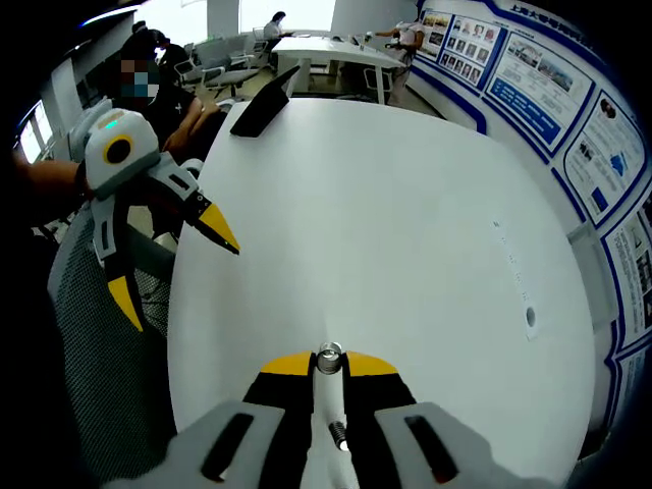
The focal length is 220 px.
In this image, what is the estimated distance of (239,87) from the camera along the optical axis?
168.1 centimetres

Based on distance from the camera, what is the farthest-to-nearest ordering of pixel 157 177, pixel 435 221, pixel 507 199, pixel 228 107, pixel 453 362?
pixel 228 107, pixel 507 199, pixel 435 221, pixel 453 362, pixel 157 177

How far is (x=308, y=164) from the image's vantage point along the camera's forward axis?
1.160ft

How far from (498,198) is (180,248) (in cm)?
67.3

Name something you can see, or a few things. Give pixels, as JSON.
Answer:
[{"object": "mesh chair", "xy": [92, 295]}]

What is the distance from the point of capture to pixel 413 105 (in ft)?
7.752

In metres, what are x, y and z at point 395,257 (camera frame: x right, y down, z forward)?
(0.091, 0.008, 0.285)

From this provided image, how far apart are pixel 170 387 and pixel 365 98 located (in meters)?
2.386

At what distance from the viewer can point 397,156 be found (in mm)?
404

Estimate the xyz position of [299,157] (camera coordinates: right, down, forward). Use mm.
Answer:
(-55, -170, 361)

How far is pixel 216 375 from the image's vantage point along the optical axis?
18.4cm

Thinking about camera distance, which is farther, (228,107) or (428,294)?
(228,107)

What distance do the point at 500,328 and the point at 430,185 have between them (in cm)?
29.3

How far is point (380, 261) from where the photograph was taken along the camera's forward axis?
279 millimetres

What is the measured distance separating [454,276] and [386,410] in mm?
286

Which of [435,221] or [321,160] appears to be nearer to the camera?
[435,221]

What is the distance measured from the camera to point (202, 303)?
221 millimetres

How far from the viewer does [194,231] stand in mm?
265
